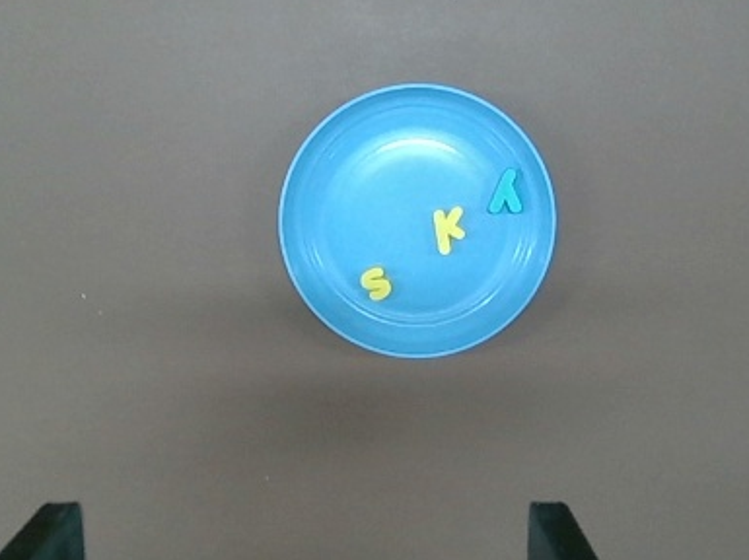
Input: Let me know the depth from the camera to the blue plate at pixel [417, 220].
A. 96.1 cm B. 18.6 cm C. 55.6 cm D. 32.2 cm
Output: C
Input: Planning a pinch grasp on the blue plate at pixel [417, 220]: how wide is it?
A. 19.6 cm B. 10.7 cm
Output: A
